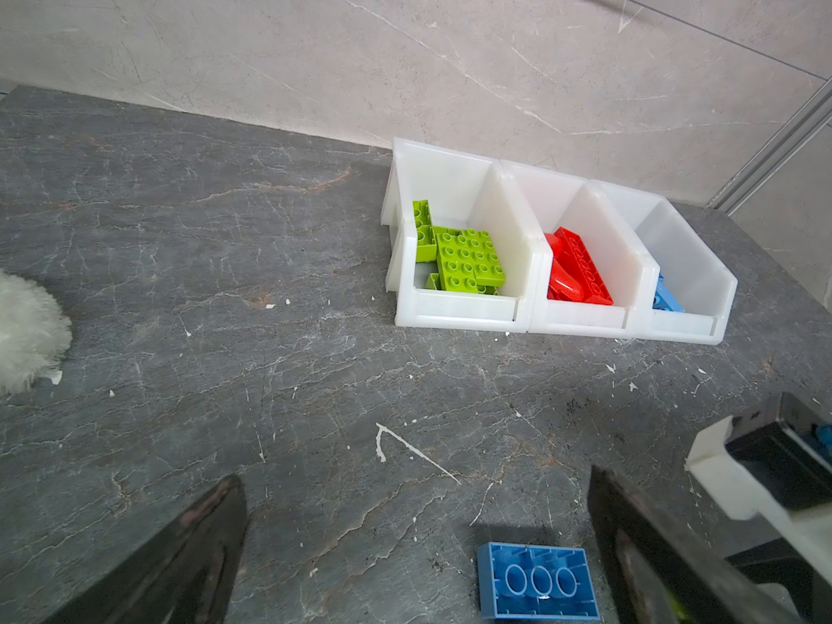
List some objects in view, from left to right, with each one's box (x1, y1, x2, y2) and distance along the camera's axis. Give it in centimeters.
white plastic bin: [381, 139, 552, 332]; 39.7 cm
green toy brick: [413, 200, 437, 263]; 32.8 cm
green toy brick: [439, 252, 479, 293]; 31.4 cm
green toy brick: [474, 254, 506, 287]; 33.1 cm
blue toy brick: [477, 543, 601, 621]; 20.2 cm
white plastic bin: [504, 162, 659, 338]; 34.7 cm
white plastic bin: [596, 182, 737, 345]; 40.3 cm
blue toy brick: [653, 274, 685, 313]; 39.3 cm

